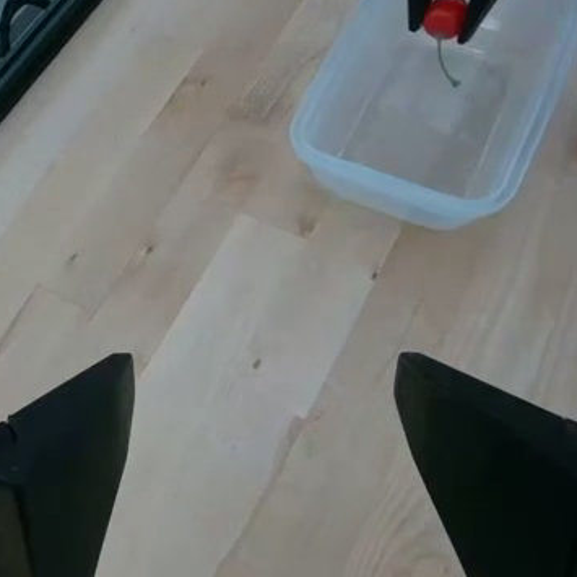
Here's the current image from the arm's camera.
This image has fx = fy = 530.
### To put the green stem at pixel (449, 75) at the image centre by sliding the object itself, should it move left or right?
Left

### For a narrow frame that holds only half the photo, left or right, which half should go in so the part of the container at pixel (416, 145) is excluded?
Left

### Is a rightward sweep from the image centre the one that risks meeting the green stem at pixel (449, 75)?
Yes

